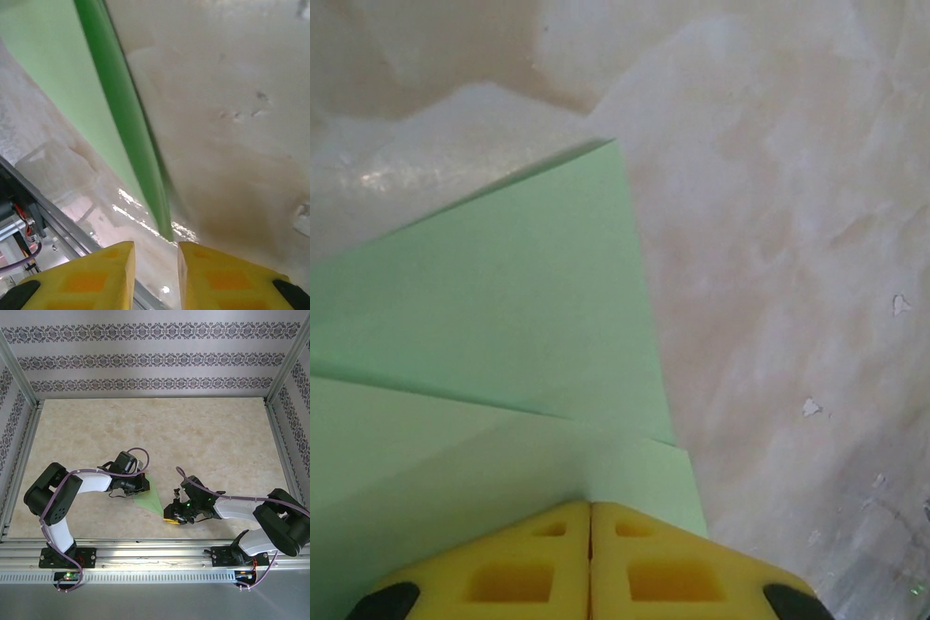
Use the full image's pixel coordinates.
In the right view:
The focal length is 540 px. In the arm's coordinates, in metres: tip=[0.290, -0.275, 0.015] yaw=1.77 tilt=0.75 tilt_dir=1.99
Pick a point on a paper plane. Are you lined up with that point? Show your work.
Paper plane: at (474, 343)
Going straight down, the gripper lands at: (585, 524)
Gap right in the picture ≈ -0.020 m
Gap up in the picture ≈ 0.039 m
Picture right, in the arm's axes = (cos(yaw), sin(yaw)) = (cos(1.77), sin(1.77)) = (-0.198, 0.980)
Picture up, in the arm's axes = (-sin(yaw), cos(yaw)) = (-0.980, -0.198)
Move = gap right × picture right + gap up × picture up = -0.020 × (-0.198, 0.980) + 0.039 × (-0.980, -0.198) = (-0.034, -0.027) m
Goal = tip + move = (0.290, -0.275) + (-0.034, -0.027) = (0.256, -0.302) m
Length of the move = √((-0.034)² + (-0.027)²) = 0.043 m
Lined up (within 0.02 m)? 0.043 ≥ 0.02, so no
